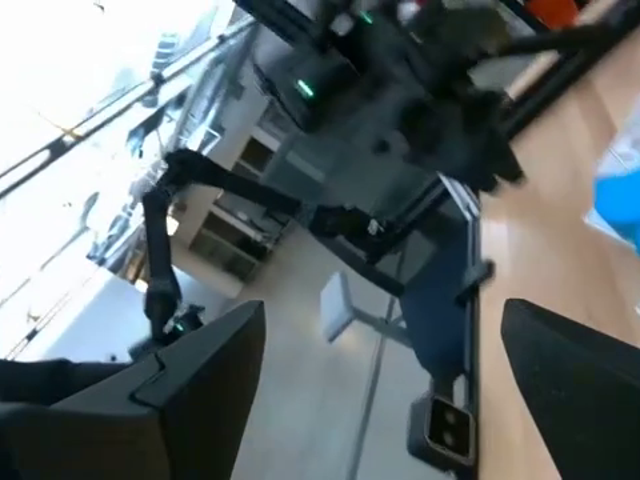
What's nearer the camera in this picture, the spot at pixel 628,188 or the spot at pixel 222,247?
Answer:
spot at pixel 628,188
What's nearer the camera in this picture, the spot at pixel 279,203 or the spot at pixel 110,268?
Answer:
spot at pixel 279,203
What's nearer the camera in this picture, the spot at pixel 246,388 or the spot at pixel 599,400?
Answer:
spot at pixel 599,400
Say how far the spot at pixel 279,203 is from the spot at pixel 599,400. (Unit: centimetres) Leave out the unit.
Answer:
76.6
